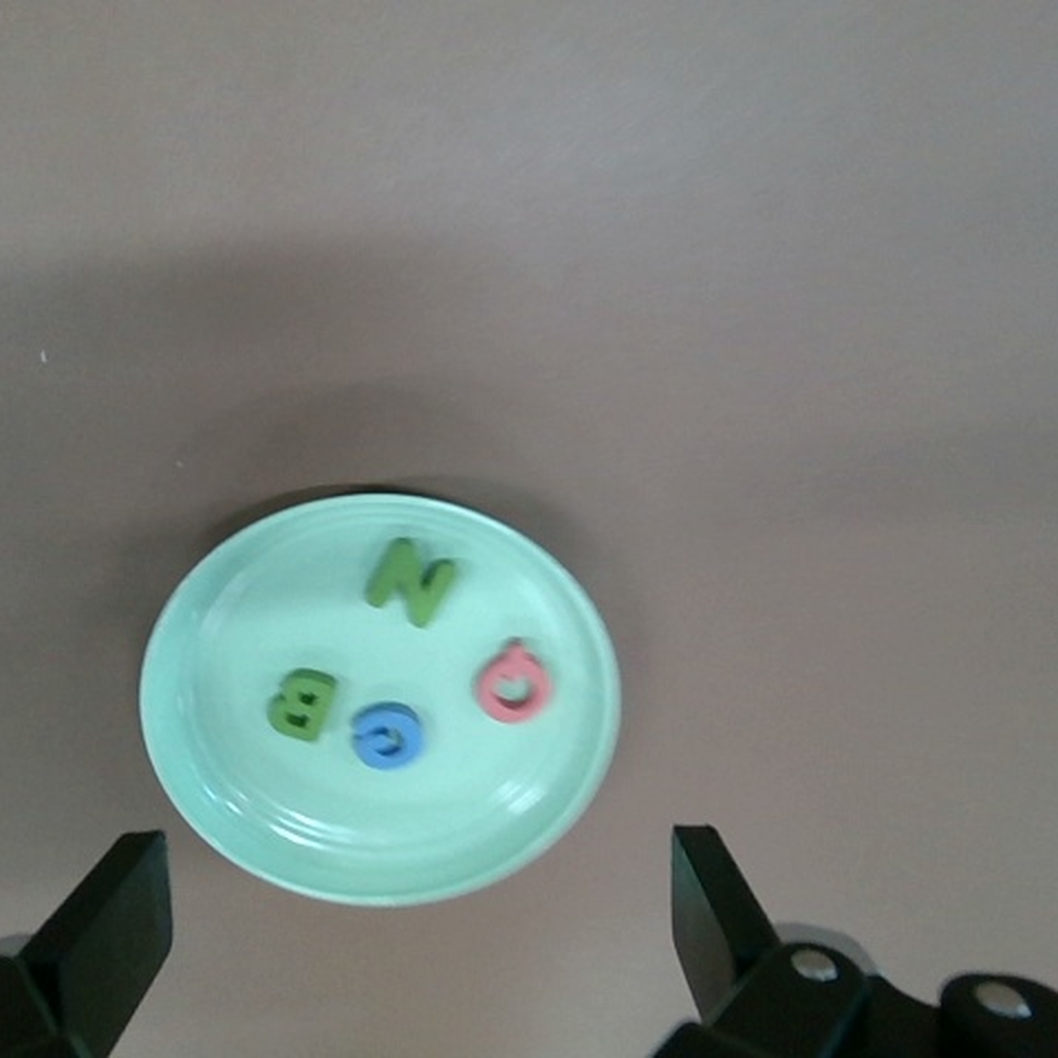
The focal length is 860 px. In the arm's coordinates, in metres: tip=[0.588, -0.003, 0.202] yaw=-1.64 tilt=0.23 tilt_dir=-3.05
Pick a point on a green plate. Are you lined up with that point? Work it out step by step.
Green plate: at (278, 787)
Where the gripper would land: (426, 521)
Gap right in the picture ≈ -0.070 m
Gap up in the picture ≈ -0.128 m
Picture right, in the arm's axes = (cos(yaw), sin(yaw)) = (cos(-1.64), sin(-1.64)) = (-0.069, -0.998)
Picture up, in the arm's axes = (-sin(yaw), cos(yaw)) = (0.998, -0.069)
Move = gap right × picture right + gap up × picture up = -0.070 × (-0.069, -0.998) + (-0.128) × (0.998, -0.069) = (-0.123, 0.079) m
Target = tip + move = (0.588, -0.003) + (-0.123, 0.079) = (0.465, 0.076) m
Length of the move = √((-0.123)² + 0.079²) = 0.146 m
Lined up (within 0.02 m)? 0.146 ≥ 0.02, so no
